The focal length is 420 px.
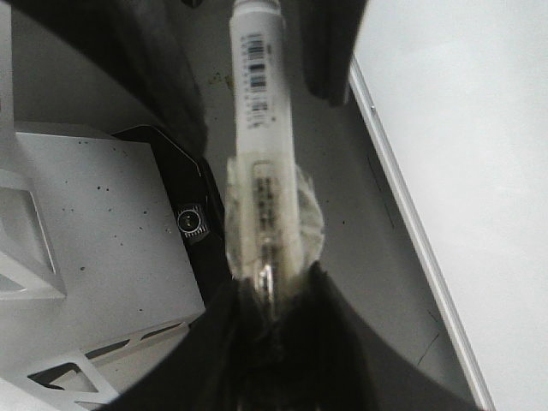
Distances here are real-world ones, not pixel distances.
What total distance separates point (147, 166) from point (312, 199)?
2.516ft

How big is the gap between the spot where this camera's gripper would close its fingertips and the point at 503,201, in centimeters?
27.8

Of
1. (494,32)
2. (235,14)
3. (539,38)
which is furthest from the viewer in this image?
(494,32)

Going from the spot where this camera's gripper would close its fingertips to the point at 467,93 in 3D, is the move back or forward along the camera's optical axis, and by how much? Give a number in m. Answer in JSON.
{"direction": "forward", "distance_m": 0.216}

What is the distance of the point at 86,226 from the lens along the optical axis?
0.601 metres

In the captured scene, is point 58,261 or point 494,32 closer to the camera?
point 494,32

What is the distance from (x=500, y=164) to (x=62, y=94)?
3.470 ft

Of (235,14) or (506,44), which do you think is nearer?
(235,14)

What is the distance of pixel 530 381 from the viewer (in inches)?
13.48

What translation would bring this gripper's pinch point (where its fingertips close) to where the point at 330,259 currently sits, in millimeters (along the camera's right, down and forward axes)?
(144, 129, 938)

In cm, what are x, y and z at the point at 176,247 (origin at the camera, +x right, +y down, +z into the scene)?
(-18.7, 10.1, 83.3)

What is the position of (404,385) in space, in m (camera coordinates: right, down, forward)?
(0.021, 0.030, 0.066)

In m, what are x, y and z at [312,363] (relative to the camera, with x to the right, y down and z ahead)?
(0.007, 0.029, 0.073)

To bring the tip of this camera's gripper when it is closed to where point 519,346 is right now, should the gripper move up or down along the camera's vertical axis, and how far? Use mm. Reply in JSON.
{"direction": "down", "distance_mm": 90}

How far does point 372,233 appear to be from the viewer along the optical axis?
1063 mm

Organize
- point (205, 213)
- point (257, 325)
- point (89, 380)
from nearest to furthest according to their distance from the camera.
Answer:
point (257, 325) → point (89, 380) → point (205, 213)

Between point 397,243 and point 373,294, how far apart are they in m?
0.141

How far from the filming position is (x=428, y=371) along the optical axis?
3.358ft

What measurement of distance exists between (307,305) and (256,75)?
58 mm

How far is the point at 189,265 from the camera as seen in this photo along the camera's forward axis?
2.817ft

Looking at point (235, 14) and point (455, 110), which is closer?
point (235, 14)

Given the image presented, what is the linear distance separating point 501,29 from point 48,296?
514 mm

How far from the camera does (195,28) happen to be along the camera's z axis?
44.37 inches

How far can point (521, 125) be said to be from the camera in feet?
1.006

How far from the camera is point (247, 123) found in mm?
109

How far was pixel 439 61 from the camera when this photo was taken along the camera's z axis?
13.61 inches

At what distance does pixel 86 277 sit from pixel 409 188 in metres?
0.425
